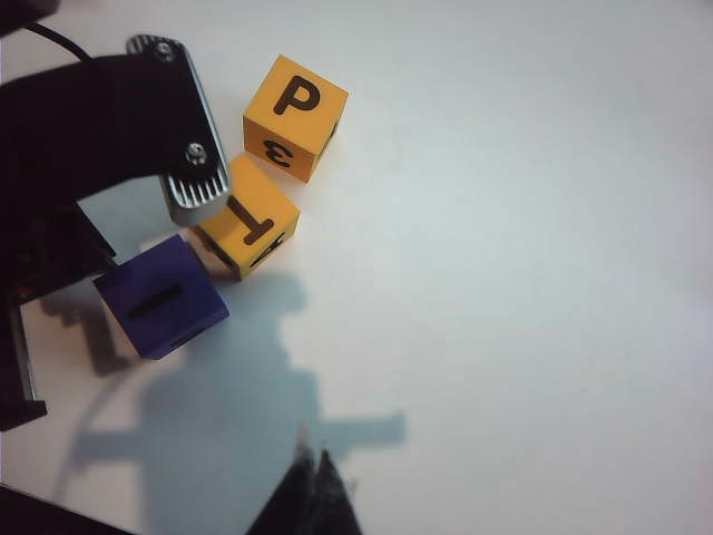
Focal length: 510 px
Input: Which way should the end effector shift to line up with the yellow block seen at column 293, row 114, left or right?
Output: left
Input: Which way should the end effector shift to line up with the blue block seen at column 162, row 298, left or right?
Output: left
Input: Tell me the along-axis distance from the gripper's tips to the yellow block seen at column 293, row 114.
Output: 259 mm
Input: Would a 200 mm advance of the TCP along its approach vector fall short of the blue block seen at column 162, row 298? (yes/no)
Output: no
